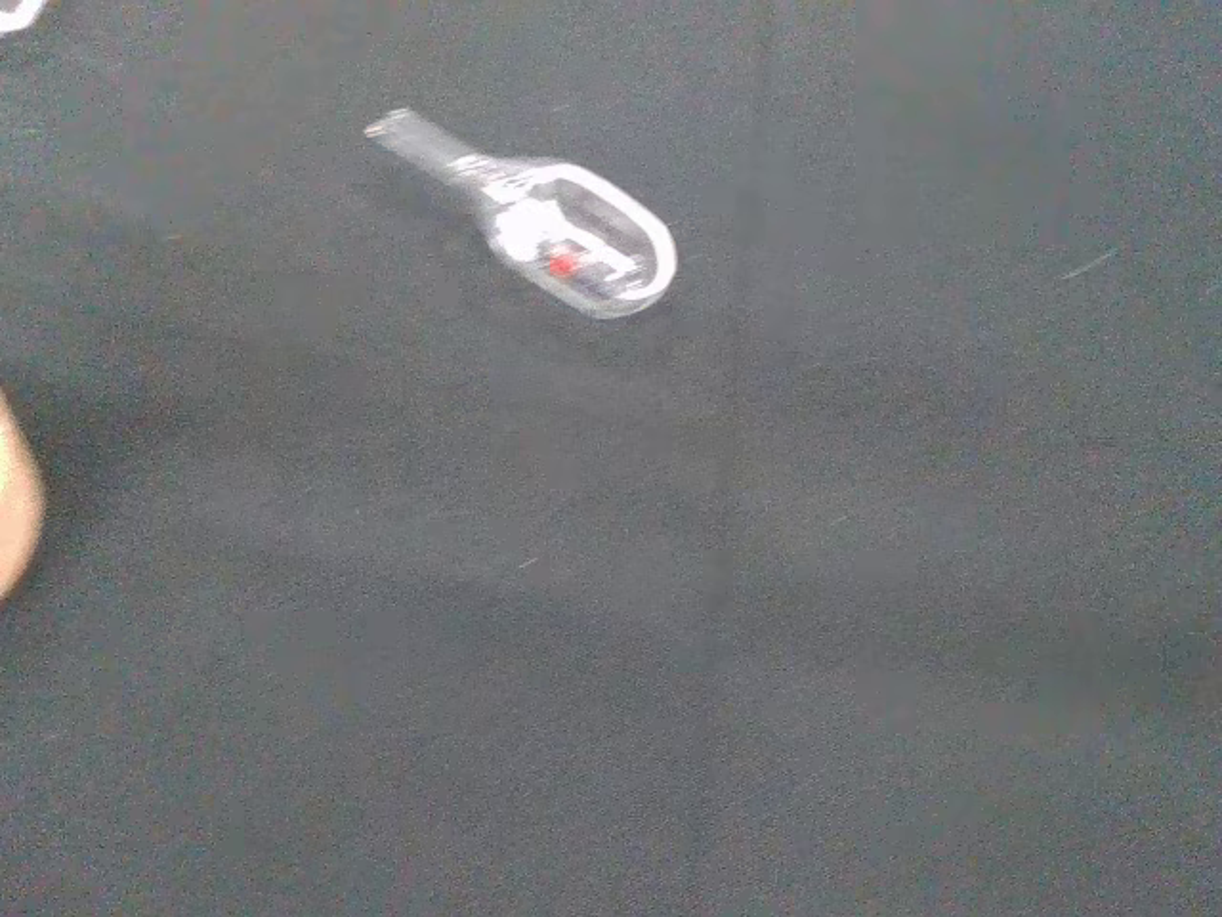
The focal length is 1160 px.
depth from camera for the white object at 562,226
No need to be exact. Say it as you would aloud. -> thirty-eight centimetres
